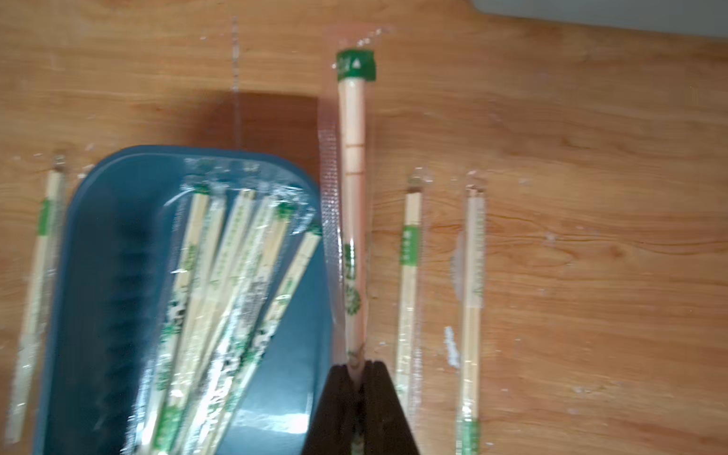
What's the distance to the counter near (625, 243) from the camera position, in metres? about 0.232 m
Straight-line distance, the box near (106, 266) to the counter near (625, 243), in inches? about 14.3 in
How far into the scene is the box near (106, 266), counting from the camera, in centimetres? about 21.3 cm
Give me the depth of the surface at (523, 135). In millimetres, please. about 234 mm
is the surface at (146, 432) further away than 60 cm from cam no
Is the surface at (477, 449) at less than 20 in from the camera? yes
